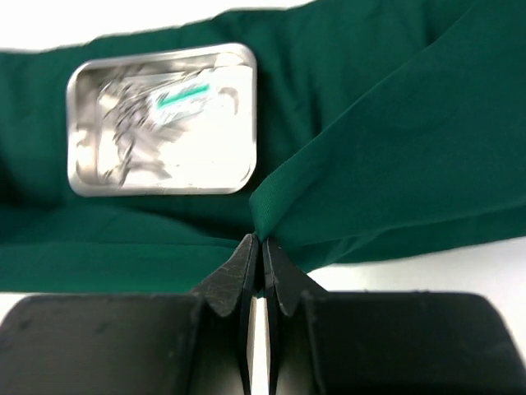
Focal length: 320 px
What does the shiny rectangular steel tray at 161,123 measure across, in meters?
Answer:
0.240
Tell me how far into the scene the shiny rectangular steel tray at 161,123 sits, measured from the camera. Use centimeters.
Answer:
41.6
